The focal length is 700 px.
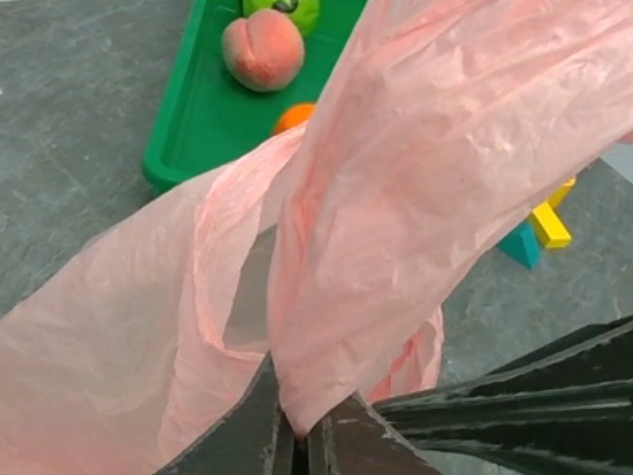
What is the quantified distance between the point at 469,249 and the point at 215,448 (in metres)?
0.046

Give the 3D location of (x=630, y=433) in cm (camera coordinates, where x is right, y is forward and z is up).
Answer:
(6.6, 14.5, -4.1)

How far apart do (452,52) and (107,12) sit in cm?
65.5

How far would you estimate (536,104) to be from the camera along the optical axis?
0.099 m

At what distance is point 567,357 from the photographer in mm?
156

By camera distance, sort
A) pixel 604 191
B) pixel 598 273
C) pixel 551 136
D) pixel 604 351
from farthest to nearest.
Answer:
pixel 604 191
pixel 598 273
pixel 604 351
pixel 551 136

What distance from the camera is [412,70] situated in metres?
0.104

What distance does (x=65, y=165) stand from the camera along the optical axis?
0.526m

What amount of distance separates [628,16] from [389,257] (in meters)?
0.048

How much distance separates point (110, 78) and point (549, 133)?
57.2 cm

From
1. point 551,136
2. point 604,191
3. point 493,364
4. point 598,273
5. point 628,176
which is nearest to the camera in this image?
point 551,136

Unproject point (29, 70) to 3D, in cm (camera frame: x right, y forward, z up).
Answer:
(-24.1, 59.2, 14.0)

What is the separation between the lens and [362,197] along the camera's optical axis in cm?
10.7

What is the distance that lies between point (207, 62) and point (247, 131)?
0.095m

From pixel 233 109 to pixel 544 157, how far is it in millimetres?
555

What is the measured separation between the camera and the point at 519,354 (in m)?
0.533

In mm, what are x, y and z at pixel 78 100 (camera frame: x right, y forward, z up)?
(-197, 582, 112)

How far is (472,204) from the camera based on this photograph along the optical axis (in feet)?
0.335

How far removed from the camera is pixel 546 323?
56.7 centimetres

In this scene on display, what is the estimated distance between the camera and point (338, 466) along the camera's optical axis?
0.270 feet

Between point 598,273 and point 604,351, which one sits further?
point 598,273

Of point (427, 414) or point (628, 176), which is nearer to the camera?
point (427, 414)

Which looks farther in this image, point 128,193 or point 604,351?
point 128,193
